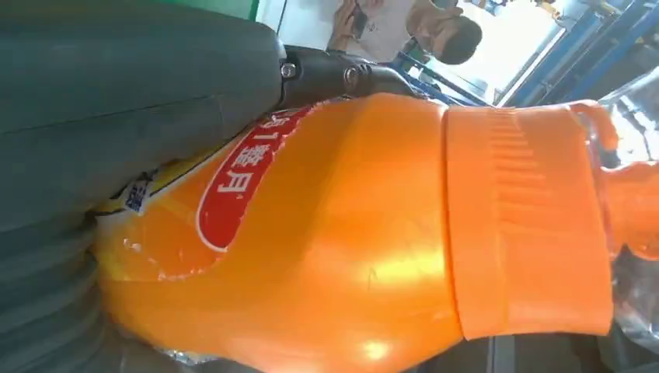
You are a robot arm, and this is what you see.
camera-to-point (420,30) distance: 1.28 m
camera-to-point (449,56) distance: 1.22 m
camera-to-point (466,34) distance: 1.16 m
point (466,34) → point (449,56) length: 0.09 m
